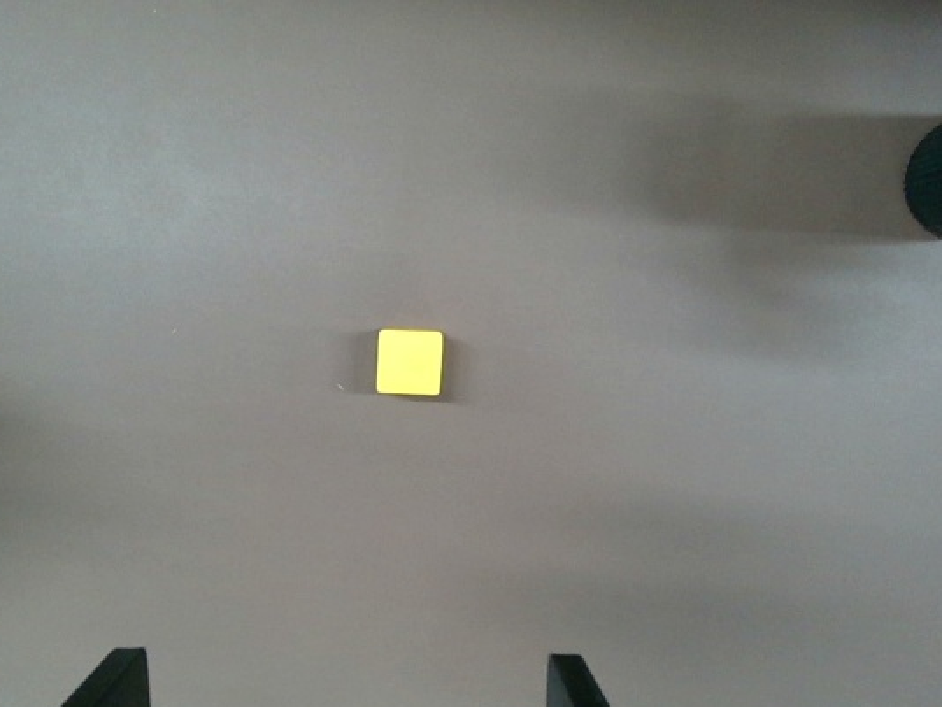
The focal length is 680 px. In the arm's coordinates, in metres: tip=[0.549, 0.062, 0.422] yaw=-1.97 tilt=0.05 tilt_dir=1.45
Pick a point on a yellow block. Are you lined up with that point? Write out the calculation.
Yellow block: pixel (409, 362)
Where the gripper would land: (404, 428)
Gap right in the image ≈ 0.007 m
Gap up in the image ≈ 0.059 m
Image right, in the arm's axes = (cos(yaw), sin(yaw)) = (cos(-1.97), sin(-1.97)) = (-0.389, -0.921)
Image up, in the arm's axes = (-sin(yaw), cos(yaw)) = (0.921, -0.389)
Move = gap right × image right + gap up × image up = 0.007 × (-0.389, -0.921) + 0.059 × (0.921, -0.389) = (0.052, -0.029) m
Goal = tip + move = (0.549, 0.062) + (0.052, -0.029) = (0.601, 0.033) m
Length of the move = √(0.052² + (-0.029)²) = 0.060 m
Lined up (within 0.02 m)? 0.060 ≥ 0.02, so no
